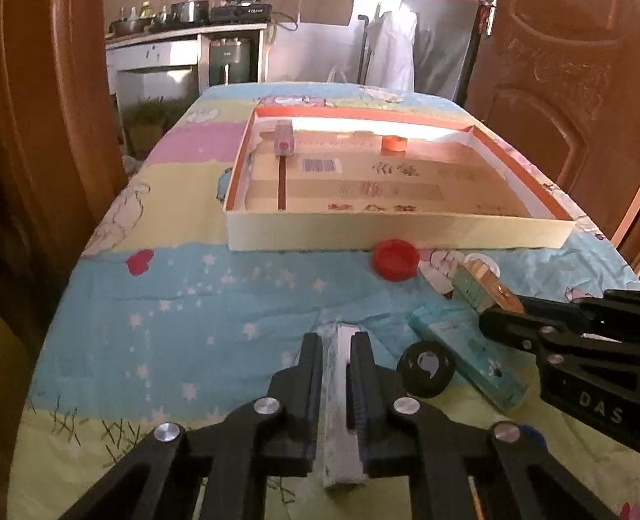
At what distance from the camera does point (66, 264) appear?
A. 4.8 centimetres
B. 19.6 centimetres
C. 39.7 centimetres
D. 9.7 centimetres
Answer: B.
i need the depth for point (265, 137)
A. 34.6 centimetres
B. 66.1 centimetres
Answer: A.
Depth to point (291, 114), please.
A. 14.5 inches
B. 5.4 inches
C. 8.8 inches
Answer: A.
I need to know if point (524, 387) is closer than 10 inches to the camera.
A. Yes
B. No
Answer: A.
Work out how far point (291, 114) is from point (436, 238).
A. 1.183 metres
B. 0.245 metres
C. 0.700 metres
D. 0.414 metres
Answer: B.
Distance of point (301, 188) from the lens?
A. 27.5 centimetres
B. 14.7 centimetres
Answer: A.
